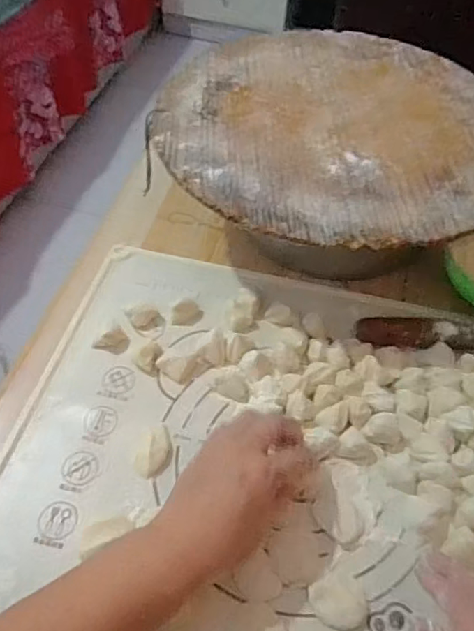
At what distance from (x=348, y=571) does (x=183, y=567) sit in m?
0.141

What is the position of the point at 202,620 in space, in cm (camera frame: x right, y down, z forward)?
(-2.5, 21.5, 37.4)

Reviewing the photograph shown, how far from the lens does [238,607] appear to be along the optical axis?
37.8 centimetres

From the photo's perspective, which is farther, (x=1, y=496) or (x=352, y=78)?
(x=352, y=78)

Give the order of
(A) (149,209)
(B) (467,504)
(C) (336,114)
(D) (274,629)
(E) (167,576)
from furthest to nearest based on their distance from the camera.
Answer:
(A) (149,209) > (C) (336,114) > (B) (467,504) > (D) (274,629) > (E) (167,576)

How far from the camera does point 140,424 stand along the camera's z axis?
465mm

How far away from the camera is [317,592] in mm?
382

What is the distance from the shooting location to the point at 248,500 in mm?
352

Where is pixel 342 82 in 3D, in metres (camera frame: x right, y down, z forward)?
(0.113, -0.249, 0.594)

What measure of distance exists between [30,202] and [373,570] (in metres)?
1.284

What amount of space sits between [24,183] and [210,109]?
0.980 meters

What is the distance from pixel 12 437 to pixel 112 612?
21.0 centimetres

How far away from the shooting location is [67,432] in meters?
0.461

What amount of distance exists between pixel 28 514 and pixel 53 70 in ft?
4.096

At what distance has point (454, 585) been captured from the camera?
0.329 meters

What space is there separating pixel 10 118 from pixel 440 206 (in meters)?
1.119

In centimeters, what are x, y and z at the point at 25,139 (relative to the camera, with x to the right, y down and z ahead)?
(-51.9, -42.9, 134.4)

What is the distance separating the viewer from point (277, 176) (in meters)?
0.487

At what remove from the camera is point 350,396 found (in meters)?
0.482

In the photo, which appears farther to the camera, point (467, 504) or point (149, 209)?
point (149, 209)

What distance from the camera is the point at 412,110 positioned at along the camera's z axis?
564 millimetres

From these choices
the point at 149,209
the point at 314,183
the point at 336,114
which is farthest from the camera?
the point at 149,209

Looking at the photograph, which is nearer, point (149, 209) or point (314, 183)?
point (314, 183)
